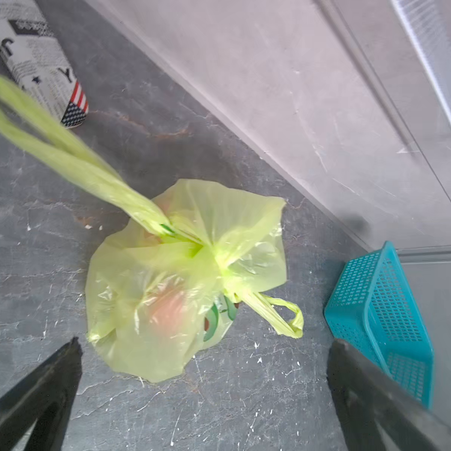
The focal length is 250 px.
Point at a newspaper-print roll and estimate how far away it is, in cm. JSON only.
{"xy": [32, 50], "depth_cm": 26.2}
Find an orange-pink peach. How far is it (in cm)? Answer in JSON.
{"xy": [168, 311], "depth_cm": 22.1}
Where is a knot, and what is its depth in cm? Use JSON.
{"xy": [208, 254], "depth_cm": 24.4}
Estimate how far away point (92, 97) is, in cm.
33.3
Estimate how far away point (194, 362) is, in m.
0.354
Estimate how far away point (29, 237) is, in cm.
26.5
